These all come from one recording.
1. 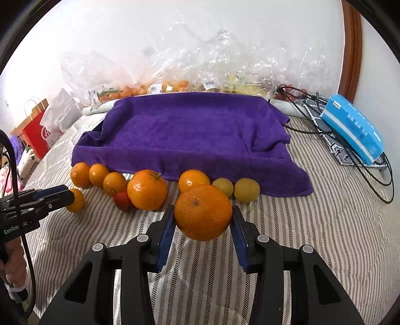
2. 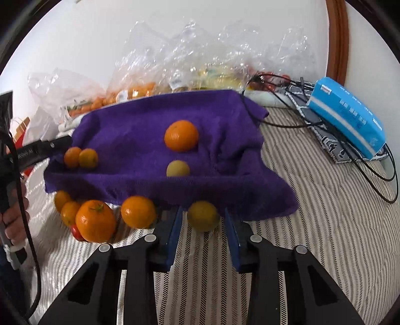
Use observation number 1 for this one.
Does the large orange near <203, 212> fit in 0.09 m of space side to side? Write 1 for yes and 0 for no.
1
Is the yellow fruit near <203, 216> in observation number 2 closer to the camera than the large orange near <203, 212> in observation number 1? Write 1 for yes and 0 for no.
0
